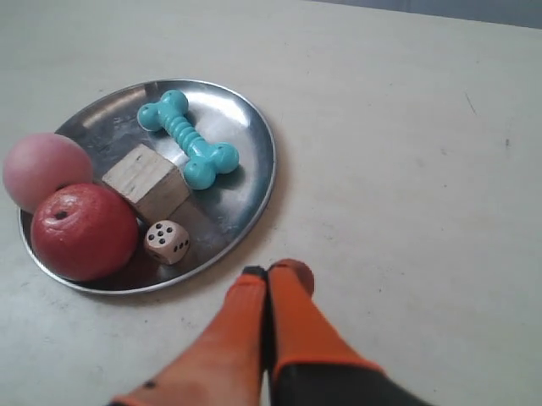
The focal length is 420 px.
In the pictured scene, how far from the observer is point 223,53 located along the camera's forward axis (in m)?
0.55

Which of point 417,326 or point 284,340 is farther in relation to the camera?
point 417,326

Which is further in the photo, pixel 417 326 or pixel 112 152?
pixel 112 152

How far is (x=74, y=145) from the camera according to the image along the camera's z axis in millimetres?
402

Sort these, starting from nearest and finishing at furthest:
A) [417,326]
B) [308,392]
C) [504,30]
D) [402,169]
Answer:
[308,392] < [417,326] < [402,169] < [504,30]

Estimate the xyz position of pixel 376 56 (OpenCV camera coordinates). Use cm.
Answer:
(12.7, -15.5, 50.0)

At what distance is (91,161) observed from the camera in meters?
0.46

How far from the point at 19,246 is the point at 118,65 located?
0.27 metres

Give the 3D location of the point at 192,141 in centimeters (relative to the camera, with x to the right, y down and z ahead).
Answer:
(-7.7, -4.4, 41.9)

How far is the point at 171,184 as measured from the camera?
38.0 cm

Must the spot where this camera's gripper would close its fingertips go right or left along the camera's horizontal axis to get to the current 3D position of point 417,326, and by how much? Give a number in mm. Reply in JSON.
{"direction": "right", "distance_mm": 112}

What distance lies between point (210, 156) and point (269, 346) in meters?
0.32

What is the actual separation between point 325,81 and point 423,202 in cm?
19.0

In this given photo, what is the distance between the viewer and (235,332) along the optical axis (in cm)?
8.1

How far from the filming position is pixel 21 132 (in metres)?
0.51

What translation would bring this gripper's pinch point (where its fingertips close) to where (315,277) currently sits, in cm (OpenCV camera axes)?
(3.9, 4.6, 23.1)

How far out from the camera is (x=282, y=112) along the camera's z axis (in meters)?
0.47

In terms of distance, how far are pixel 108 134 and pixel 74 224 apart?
6.98 inches

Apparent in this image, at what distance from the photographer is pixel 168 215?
0.40 meters

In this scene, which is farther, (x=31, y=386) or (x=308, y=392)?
(x=31, y=386)

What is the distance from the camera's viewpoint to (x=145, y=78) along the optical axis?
53.9cm

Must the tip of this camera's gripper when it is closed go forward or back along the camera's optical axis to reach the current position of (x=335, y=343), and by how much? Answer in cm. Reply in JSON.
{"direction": "back", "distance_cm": 4.2}

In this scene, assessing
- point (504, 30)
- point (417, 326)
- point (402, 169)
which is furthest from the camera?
point (504, 30)

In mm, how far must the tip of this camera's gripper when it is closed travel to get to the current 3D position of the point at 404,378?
229

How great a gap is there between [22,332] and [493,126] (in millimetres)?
473

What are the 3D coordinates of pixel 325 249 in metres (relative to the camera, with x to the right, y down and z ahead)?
(0.049, 0.056, 0.365)
